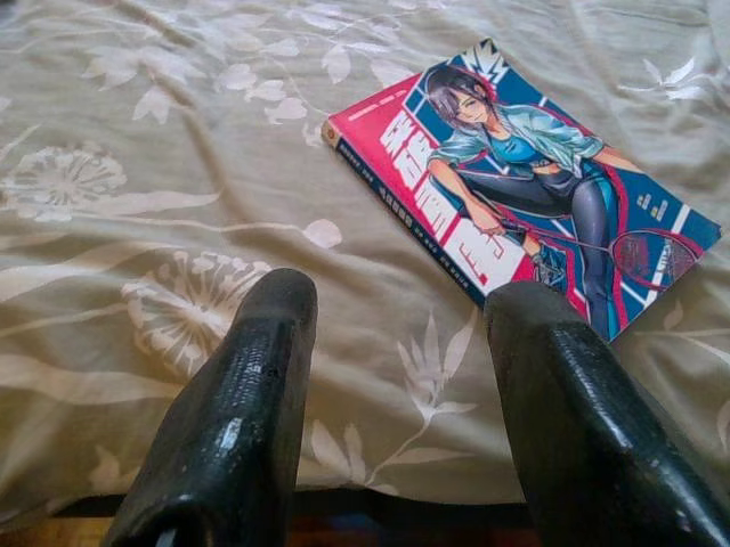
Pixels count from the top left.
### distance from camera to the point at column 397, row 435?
Along the camera's viewing axis, the point at column 397, row 435 is 235 mm out.

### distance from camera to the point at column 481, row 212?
Along the camera's viewing axis, the point at column 481, row 212 is 265 mm out.

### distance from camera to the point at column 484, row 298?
Along the camera's viewing axis, the point at column 484, row 298 is 242 mm out.

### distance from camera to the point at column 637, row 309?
Along the camera's viewing axis, the point at column 637, row 309 is 245 mm out.

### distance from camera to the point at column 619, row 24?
Along the camera's viewing axis, the point at column 619, row 24 is 391 mm out.

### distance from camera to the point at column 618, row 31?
Along the camera's viewing axis, the point at column 618, row 31 is 387 mm out.

